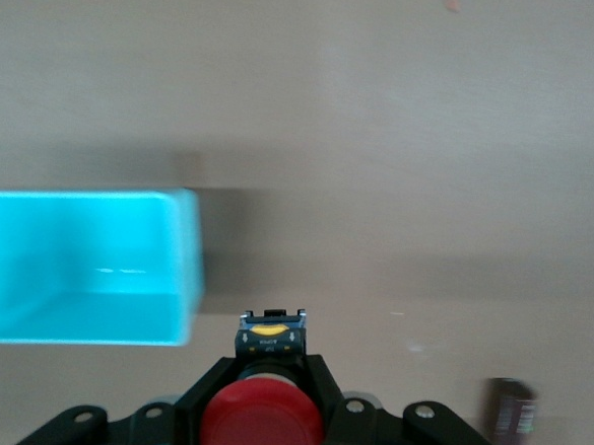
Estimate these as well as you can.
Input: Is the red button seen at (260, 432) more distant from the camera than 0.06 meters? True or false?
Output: True
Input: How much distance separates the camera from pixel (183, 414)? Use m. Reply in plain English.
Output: Approximately 0.111 meters.
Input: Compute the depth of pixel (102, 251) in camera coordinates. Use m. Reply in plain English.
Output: That's 0.333 meters.
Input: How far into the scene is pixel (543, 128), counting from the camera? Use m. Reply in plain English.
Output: Its depth is about 0.301 meters.
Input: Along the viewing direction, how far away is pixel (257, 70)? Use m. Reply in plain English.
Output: Depth: 0.297 meters.
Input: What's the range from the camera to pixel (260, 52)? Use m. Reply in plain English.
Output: About 0.294 meters from the camera.
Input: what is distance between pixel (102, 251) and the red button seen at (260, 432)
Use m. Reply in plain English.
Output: The distance is about 0.280 meters.
